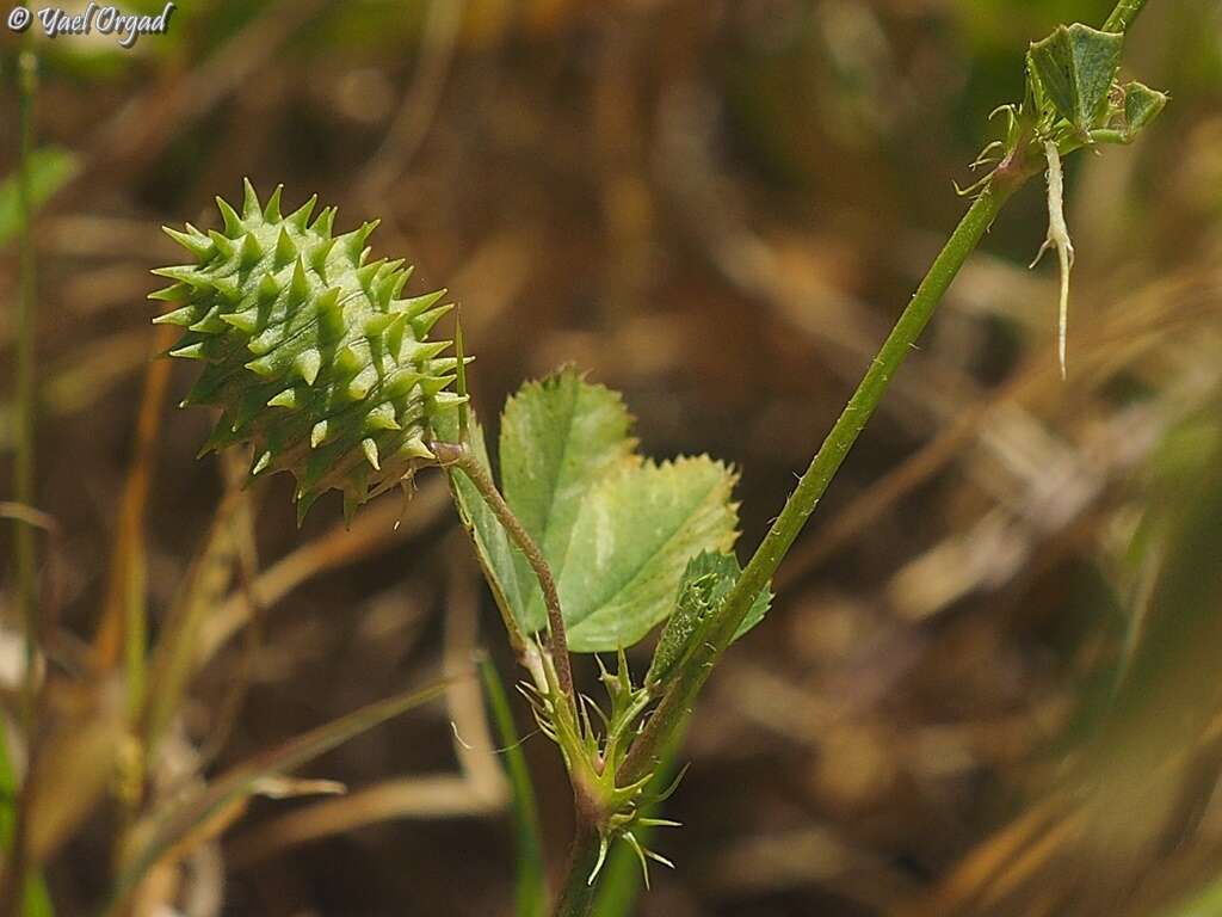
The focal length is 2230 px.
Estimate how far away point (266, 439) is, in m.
0.084
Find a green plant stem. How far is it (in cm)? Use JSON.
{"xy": [29, 377], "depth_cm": 12.0}
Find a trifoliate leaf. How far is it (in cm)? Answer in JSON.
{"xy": [596, 514], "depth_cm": 10.2}
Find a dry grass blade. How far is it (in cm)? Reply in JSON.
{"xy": [134, 527], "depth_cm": 13.3}
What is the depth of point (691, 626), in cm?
8.9
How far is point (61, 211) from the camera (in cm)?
17.8
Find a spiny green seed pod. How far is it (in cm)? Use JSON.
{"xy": [308, 350], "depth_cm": 8.3}
